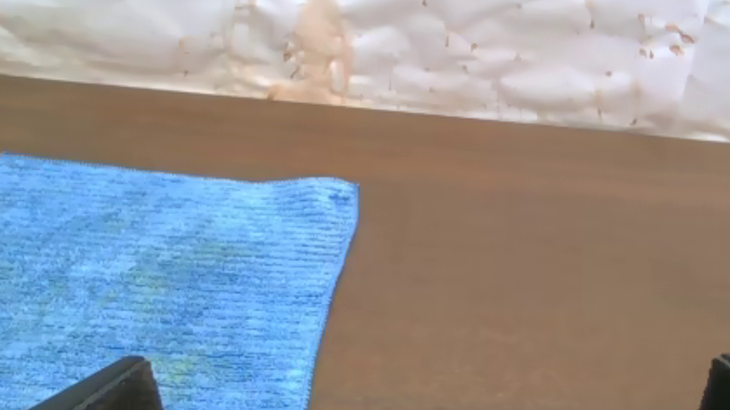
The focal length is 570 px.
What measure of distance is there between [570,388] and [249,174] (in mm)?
305

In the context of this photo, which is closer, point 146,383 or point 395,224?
point 146,383

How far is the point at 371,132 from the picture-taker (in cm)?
56.9

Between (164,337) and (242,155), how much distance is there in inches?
8.77

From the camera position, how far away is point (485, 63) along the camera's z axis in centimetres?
58.2

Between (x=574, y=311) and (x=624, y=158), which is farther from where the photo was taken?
(x=624, y=158)

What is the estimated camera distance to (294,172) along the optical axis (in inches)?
19.42

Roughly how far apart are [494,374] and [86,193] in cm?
33.1

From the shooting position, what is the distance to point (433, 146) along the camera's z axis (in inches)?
21.57

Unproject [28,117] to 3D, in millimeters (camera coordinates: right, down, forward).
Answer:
(-320, -85, 565)

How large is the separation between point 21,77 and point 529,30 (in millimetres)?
551

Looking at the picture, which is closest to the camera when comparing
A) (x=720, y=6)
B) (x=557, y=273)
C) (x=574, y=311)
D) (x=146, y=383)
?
(x=146, y=383)

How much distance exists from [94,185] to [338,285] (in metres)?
0.221

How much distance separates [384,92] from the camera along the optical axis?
0.613 m

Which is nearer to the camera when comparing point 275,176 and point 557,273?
point 557,273

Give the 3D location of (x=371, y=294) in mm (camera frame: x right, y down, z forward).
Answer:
(5, 57, 368)

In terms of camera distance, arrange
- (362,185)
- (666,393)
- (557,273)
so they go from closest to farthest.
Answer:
(666,393), (557,273), (362,185)

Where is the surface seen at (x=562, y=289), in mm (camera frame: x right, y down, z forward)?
(135, 57, 376)

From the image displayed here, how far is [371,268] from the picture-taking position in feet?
1.276

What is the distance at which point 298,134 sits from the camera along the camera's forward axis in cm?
55.8

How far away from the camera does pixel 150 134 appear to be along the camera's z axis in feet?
1.784

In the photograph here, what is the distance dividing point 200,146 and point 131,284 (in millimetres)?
192

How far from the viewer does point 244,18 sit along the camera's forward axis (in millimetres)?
591
